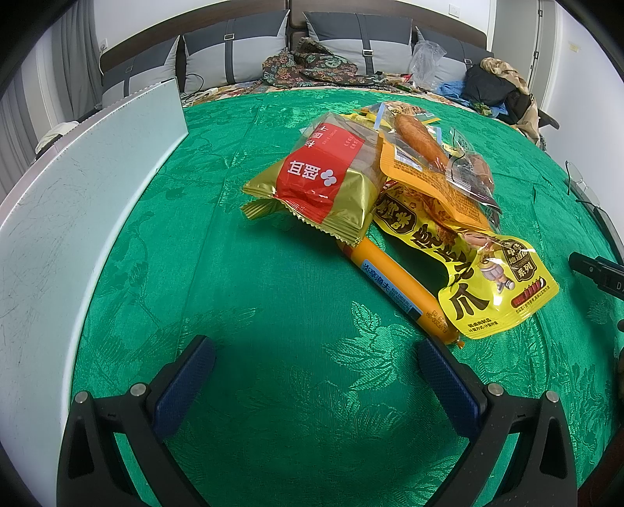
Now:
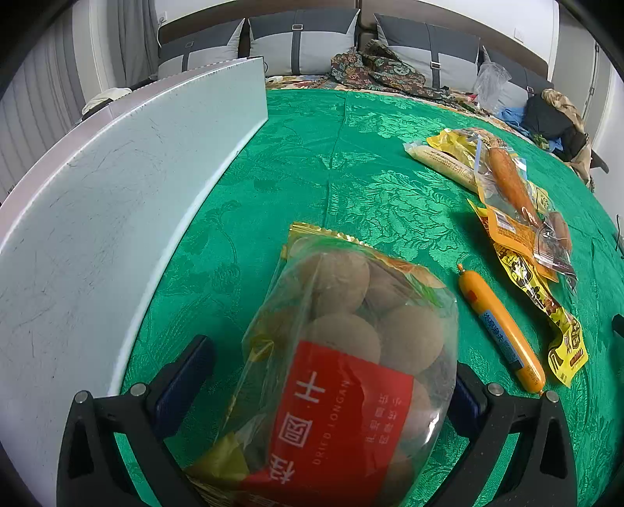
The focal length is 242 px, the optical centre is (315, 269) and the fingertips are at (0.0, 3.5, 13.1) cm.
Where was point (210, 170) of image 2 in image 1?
[131, 189]
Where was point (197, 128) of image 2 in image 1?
[115, 156]
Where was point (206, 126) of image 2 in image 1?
[123, 153]
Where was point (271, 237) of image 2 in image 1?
[173, 234]
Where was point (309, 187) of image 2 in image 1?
[208, 187]
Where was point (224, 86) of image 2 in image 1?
[136, 115]
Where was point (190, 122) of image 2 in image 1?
[108, 152]
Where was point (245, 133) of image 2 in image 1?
[164, 151]
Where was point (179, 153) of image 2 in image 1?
[101, 179]
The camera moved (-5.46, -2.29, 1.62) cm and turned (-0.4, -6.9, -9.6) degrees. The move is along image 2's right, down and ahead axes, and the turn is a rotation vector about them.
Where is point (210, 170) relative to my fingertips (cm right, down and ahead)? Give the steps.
Match in image 1: (131, 189)
Lens distortion: too large to triangulate
Depth ≈ 18.5 cm
Right of the camera ≈ -9.2 cm
Down from the camera ≈ -8.7 cm
From the fingertips = (right, down, depth) - fingertips = (-9.2, -8.7, 18.5) - (0.0, 3.5, 13.1) = (-9.2, -12.2, 5.4) cm
Is that point where the fingertips would close? no
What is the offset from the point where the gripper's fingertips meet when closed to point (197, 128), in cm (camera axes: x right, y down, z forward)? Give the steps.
Match in image 1: (115, 156)
Lens distortion: too large to triangulate
Depth ≈ 14.8 cm
Right of the camera ≈ -9.2 cm
Down from the camera ≈ -10.9 cm
From the fingertips = (right, down, depth) - fingertips = (-9.2, -10.9, 14.8) - (0.0, 3.5, 13.1) = (-9.2, -14.4, 1.7) cm
Is that point where the fingertips would close? no
